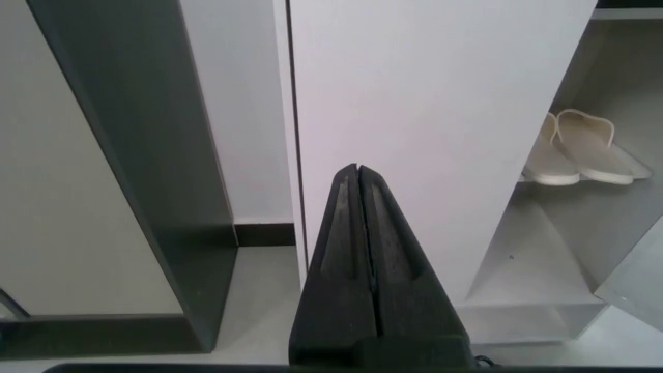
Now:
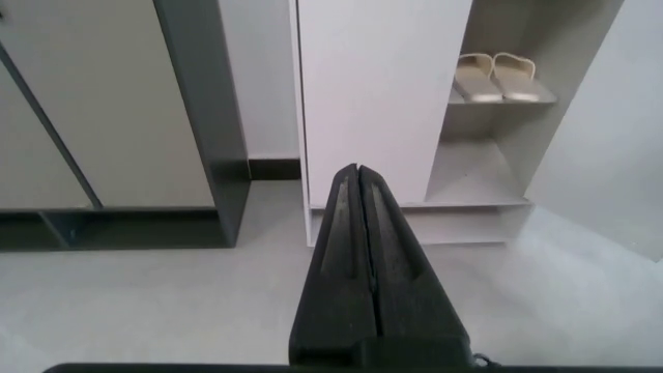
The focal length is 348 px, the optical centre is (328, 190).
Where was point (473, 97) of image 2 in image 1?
[539, 178]
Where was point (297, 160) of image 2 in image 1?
[293, 223]
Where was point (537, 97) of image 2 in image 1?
[629, 179]
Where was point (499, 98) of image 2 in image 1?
[576, 181]
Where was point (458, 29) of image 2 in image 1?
[540, 100]
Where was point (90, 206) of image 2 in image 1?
[11, 317]
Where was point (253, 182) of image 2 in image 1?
[241, 249]
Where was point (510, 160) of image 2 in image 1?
[567, 236]
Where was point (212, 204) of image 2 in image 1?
[177, 307]
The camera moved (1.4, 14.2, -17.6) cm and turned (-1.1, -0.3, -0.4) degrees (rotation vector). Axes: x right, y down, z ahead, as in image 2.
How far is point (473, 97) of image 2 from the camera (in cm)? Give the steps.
In image 1: (539, 178)
Lens distortion: small
Corrected for the turn = (539, 178) rotated by (1.1, 0.3, 0.4) degrees = (542, 173)
Shift in y = 173 − 97 = 76 px
Pixels from centre = 173 − 190 = -17 px
Depth = (focal length × move down − pixels from centre × move ahead) ÷ shift = (348 × 14.2 − (-17) × (-17.6)) ÷ 76 = (4941.6 − 299.2) ÷ 76 = 4642.4 ÷ 76 = 61.1 cm
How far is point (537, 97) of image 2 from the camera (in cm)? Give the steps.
In image 1: (629, 179)
Lens distortion: small
Corrected for the turn = (629, 179) rotated by (1.1, 0.3, 0.4) degrees = (633, 174)
Shift in x = 633 − 537 = 96 px
Pixels from centre = 633 − 328 = 305 px
Depth = (focal length × move right − pixels from centre × move ahead) ÷ shift = (348 × 1.4 − 305 × (-17.6)) ÷ 96 = (487.2 − (-5368)) ÷ 96 = 5855.2 ÷ 96 = 61.0 cm
